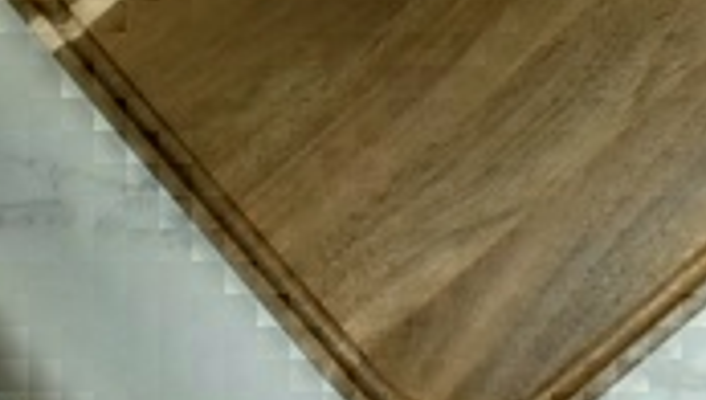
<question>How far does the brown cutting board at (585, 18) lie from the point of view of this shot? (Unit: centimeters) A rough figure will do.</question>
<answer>44 cm</answer>
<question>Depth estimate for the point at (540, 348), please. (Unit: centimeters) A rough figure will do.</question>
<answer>45 cm</answer>
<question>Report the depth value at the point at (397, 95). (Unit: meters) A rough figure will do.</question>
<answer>0.46 m</answer>
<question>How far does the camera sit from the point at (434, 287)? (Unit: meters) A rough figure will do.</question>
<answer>0.45 m</answer>
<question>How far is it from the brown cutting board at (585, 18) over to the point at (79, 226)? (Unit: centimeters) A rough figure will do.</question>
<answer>20 cm</answer>
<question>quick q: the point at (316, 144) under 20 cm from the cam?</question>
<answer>no</answer>
